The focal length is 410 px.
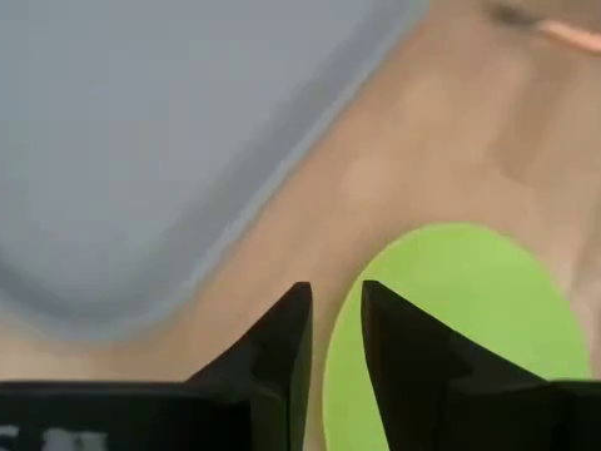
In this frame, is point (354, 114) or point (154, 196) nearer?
point (154, 196)

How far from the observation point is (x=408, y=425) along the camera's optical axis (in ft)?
0.215

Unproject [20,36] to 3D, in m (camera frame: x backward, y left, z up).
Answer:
(-0.222, 0.157, 0.105)

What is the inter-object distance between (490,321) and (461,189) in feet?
0.364

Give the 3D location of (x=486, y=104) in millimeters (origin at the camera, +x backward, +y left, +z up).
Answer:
(-372, -169, 110)

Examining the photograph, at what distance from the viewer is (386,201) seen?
12.24 inches

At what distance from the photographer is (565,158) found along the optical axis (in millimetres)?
406

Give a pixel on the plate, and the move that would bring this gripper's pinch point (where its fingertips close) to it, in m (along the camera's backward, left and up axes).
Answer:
(471, 295), offset (-0.219, -0.130, -0.036)

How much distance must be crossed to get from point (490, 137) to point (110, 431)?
39.4 cm

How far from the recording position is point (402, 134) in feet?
1.076

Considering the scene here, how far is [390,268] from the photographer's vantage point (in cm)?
29.7

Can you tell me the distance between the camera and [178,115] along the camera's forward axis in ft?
0.832

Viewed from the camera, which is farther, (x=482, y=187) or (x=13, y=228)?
(x=482, y=187)

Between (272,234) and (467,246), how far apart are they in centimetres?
17.0

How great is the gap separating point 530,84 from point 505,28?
60mm

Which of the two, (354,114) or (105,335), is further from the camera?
(354,114)

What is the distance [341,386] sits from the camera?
0.255 m

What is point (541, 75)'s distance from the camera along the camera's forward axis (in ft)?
1.339
